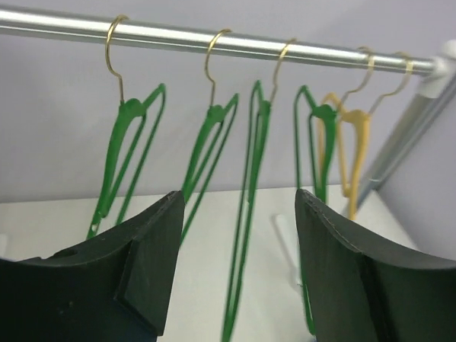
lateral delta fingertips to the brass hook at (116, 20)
Left by 9.2 centimeters
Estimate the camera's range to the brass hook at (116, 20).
21.9 centimeters
